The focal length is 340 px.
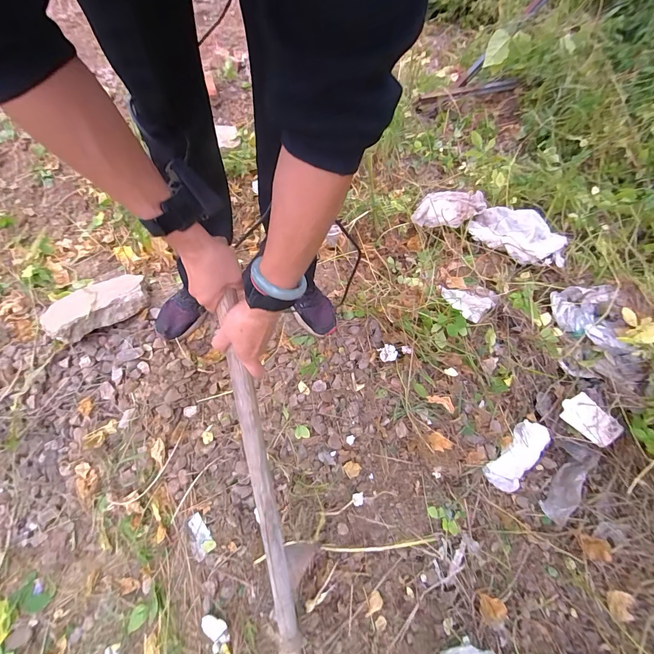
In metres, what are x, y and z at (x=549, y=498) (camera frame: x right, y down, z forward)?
(0.482, 0.372, 0.727)

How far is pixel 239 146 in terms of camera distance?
1233mm

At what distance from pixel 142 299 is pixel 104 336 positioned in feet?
0.371

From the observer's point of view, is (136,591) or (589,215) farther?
(589,215)

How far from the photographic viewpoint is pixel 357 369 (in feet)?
2.575

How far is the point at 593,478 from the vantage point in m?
0.769

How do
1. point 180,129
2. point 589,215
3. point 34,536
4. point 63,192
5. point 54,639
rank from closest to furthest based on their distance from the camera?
point 180,129
point 54,639
point 34,536
point 589,215
point 63,192

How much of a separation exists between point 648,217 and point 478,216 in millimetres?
446

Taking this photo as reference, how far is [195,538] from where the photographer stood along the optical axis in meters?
0.680

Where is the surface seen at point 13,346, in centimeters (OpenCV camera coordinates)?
(-69.9, 4.4, 74.7)

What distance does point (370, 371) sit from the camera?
0.792 metres

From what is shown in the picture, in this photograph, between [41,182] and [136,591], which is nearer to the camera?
[136,591]

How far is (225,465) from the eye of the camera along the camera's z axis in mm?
739

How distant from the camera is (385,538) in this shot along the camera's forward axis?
2.309ft

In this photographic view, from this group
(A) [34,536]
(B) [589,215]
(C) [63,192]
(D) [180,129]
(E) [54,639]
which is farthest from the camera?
(C) [63,192]

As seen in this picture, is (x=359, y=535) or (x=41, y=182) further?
(x=41, y=182)

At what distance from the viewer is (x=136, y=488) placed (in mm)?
702

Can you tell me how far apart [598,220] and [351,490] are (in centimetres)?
103.3

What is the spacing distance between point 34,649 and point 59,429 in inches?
15.05

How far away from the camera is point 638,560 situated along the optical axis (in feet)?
2.235

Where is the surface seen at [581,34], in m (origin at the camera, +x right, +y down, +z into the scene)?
(0.898, -1.031, 1.182)

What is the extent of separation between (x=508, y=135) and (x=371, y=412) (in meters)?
1.284

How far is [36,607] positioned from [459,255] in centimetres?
125.4
